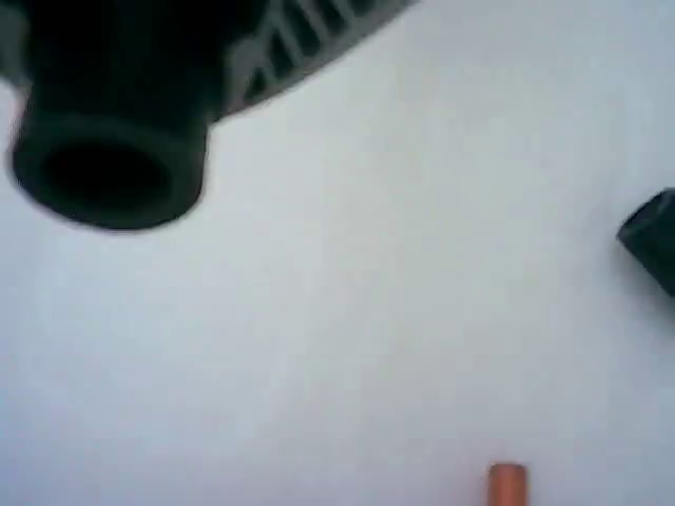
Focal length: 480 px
Compute the depth of the spot at pixel (x=120, y=258) in camera coordinates. Answer in a sentence.
Answer: Its depth is about 25.3 centimeters.
Looking at this photo, is the spot at pixel (x=87, y=95) or the spot at pixel (x=204, y=211) farther from where the picture was taken? Answer in a sentence.
Answer: That would be the spot at pixel (x=204, y=211).
I want to know how far the spot at pixel (x=650, y=24) is from the camera. Tell me briefly.
Answer: Maybe 22.1 centimeters.
camera to the spot at pixel (x=291, y=96) distance pls
Tell me briefly.
Answer: Looks like 23.4 centimeters.
Where along the depth axis is the spot at pixel (x=26, y=442), counting from the camera? Tell me briefly.
Answer: Somewhere near 27.6 centimeters.
How much distance lies between the spot at pixel (x=204, y=211) and the spot at pixel (x=621, y=265), point to point? Tell me briefly.
Answer: ~21.4 centimeters
Determine whether the spot at pixel (x=621, y=265) is located at a distance greater than 10 centimeters from the camera. Yes or no?
Answer: Yes
